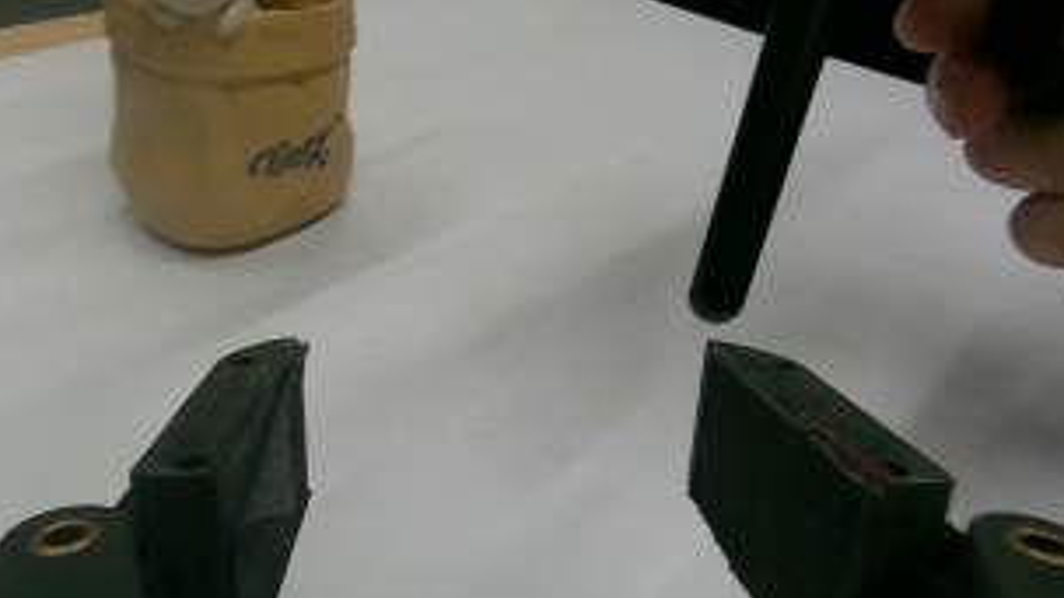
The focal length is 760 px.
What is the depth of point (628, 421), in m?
0.217
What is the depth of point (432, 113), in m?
0.362
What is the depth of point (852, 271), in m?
0.290
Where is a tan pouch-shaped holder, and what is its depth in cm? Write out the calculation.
Location: (232, 138)
Edges: (115, 103), (346, 97)
Size in the image = sqrt((346 - 115)**2 + (103 - 97)**2) = 231 px
Real size ~ 7.4 cm
Depth = focal length * real size / size in the image = 760 * 7.4 / 231 = 24.3 cm
